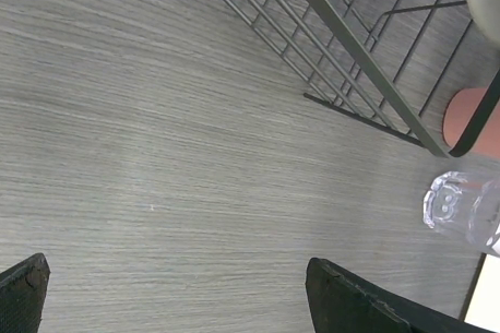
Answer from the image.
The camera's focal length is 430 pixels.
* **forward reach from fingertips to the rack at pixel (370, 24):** 10.1 in
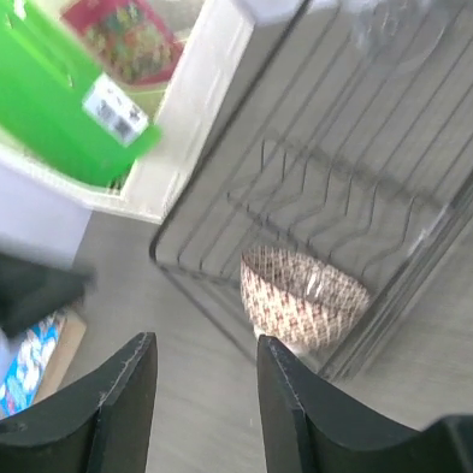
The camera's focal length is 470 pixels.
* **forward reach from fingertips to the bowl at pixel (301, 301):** 5.2 in
